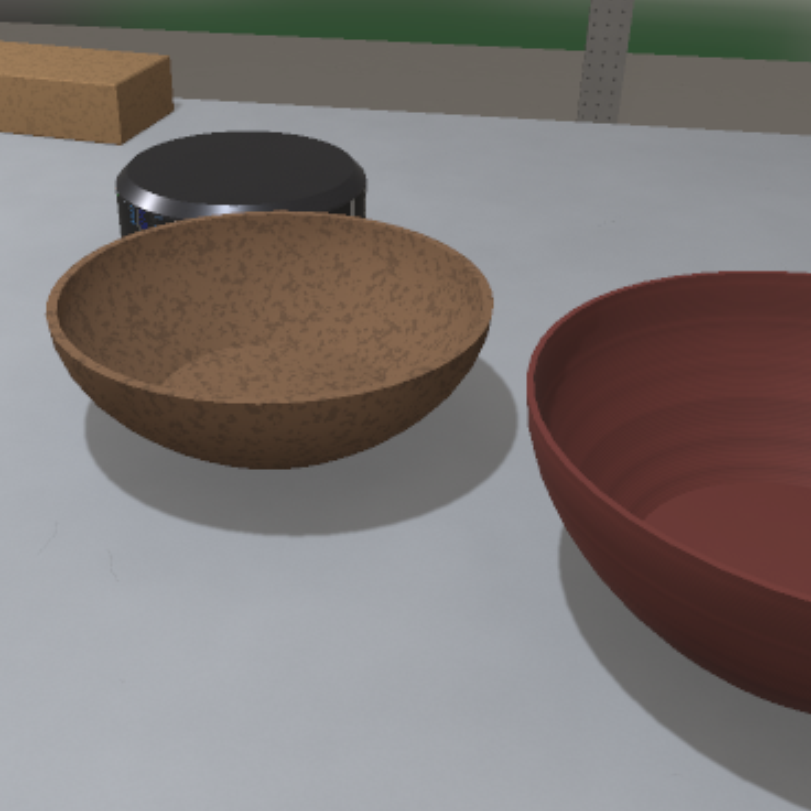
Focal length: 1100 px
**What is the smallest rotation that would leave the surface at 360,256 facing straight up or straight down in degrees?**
67°

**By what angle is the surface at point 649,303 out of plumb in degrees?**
8°

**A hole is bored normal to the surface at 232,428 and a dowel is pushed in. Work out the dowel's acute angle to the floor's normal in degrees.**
73°

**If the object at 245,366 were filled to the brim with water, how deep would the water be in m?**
0.03m

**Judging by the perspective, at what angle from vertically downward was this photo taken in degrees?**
59°

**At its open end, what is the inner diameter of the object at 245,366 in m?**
0.11m

